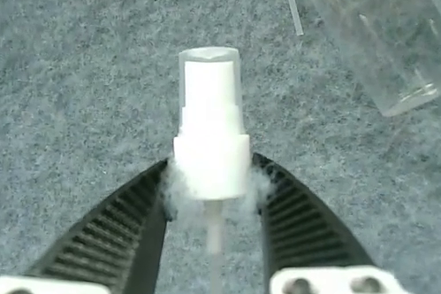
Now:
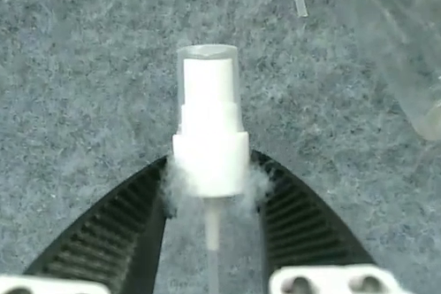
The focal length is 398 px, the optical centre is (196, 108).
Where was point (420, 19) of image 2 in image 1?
[386, 39]
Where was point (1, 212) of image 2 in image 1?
[65, 187]
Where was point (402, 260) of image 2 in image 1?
[380, 223]
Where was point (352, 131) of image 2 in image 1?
[338, 121]
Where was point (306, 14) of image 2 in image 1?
[302, 33]
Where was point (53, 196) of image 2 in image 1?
[108, 173]
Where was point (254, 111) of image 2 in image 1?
[263, 106]
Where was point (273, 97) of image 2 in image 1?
[278, 95]
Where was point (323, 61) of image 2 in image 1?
[315, 68]
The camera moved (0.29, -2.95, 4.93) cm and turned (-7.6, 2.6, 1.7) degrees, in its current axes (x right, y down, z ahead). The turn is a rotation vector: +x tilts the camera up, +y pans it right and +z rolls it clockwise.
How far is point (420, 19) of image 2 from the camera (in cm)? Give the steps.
In image 1: (386, 39)
Lens distortion: small
Corrected for the turn = (386, 39) rotated by (7.6, -2.6, -1.7) degrees = (367, -20)
Shift in x = 367 - 420 = -53 px
Pixels from centre = 367 - 196 = 171 px
Depth = (focal length × move right - pixels from centre × move ahead) / shift = (398 × 0.29 - 171 × 4.93) / (-53) = (115.42 - 843.03) / (-53) = -727.61 / (-53) = 13.7 cm
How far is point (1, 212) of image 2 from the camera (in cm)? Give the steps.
In image 1: (65, 187)
Lens distortion: small
Corrected for the turn = (65, 187) rotated by (7.6, -2.6, -1.7) degrees = (49, 138)
Shift in y = 138 - 212 = -74 px
Pixels from centre = 138 - 108 = 30 px
Depth = (focal length × move down - pixels from centre × move ahead) / shift = (398 × (-2.95) - 30 × 4.93) / (-74) = (-1174.1 - 147.9) / (-74) = -1322 / (-74) = 17.9 cm
